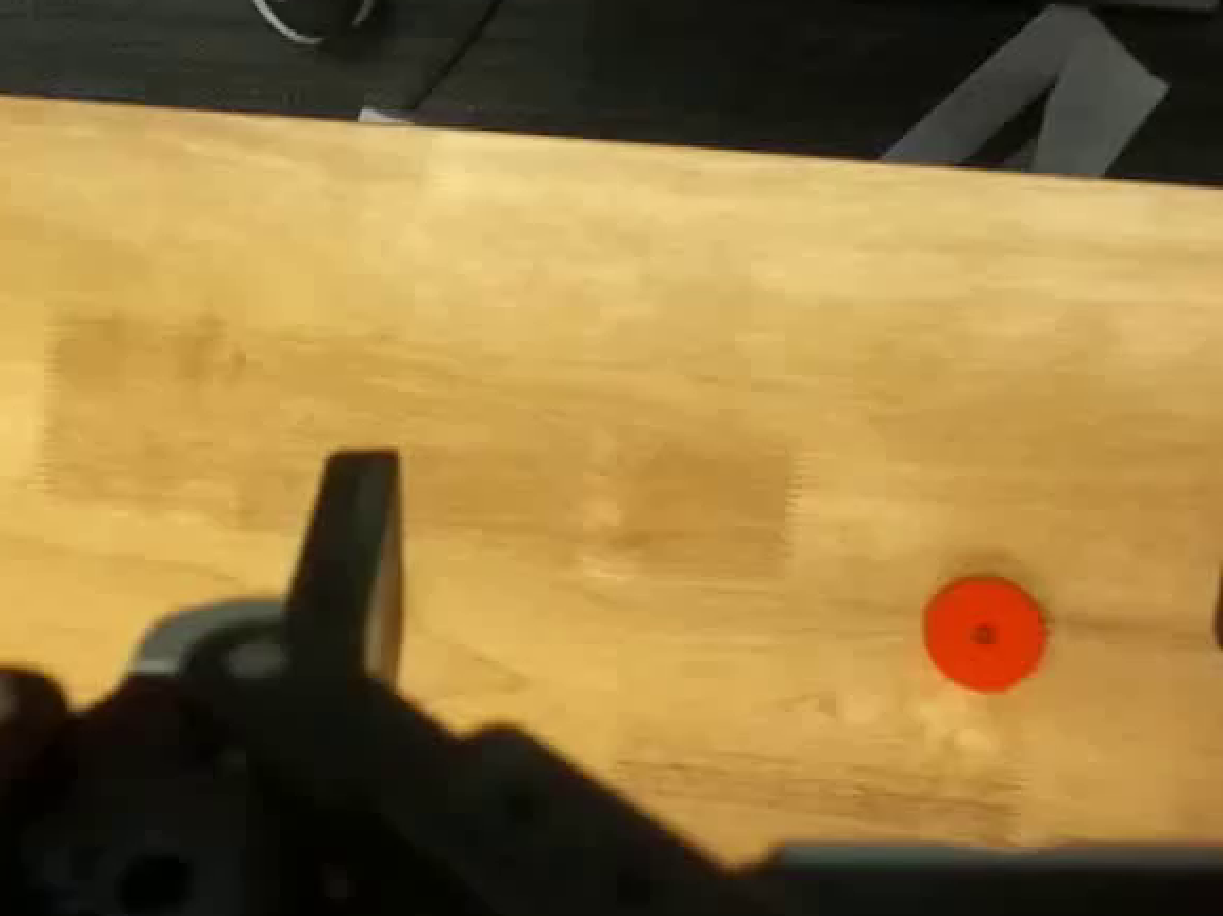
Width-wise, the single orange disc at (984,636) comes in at 39 mm.
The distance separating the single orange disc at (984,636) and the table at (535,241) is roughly 196 mm.
